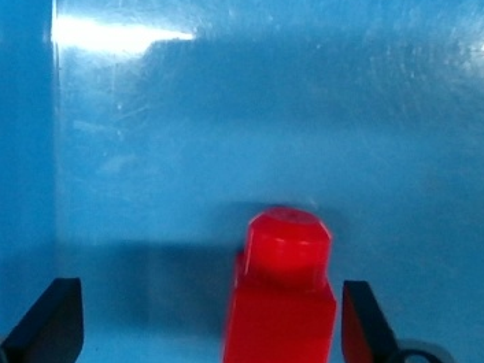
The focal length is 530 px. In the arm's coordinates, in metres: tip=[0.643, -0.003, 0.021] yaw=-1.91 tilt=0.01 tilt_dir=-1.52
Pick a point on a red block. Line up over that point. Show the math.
Red block: pixel (277, 334)
Going straight down, the gripper lands at: (214, 292)
Offset right in the image ≈ 0.020 m
Offset up in the image ≈ 0.000 m
Image right, in the arm's axes = (cos(yaw), sin(yaw)) = (cos(-1.91), sin(-1.91)) = (-0.333, -0.943)
Image up, in the arm's axes = (-sin(yaw), cos(yaw)) = (0.943, -0.333)
Move = offset right × image right + offset up × image up = 0.020 × (-0.333, -0.943) + 0.000 × (0.943, -0.333) = (-0.007, -0.019) m
Target = tip + move = (0.643, -0.003) + (-0.007, -0.019) = (0.636, -0.022) m
Distance to move = √((-0.007)² + (-0.019)²) = 0.02025 m
Lined up before moving (within 0.02 m)? 0.02025 ≥ 0.02, so no
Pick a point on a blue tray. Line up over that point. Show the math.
Blue tray: pixel (8, 129)
Going straight down, the gripper lands at: (214, 292)
Offset right in the image ≈ -0.059 m
Offset up in the image ≈ 0.061 m
Image right, in the arm's axes = (cos(yaw), sin(yaw)) = (cos(-1.91), sin(-1.91)) = (-0.333, -0.943)
Image up, in the arm's axes = (-sin(yaw), cos(yaw)) = (0.943, -0.333)
Move = offset right × image right + offset up × image up = -0.059 × (-0.333, -0.943) + 0.061 × (0.943, -0.333) = (0.077, 0.035) m
Target = tip + move = (0.643, -0.003) + (0.077, 0.035) = (0.720, 0.032) m
Distance to move = √(0.077² + 0.035²) = 0.085 m
Lined up before moving (within 0.02 m)? 0.085 ≥ 0.02, so no
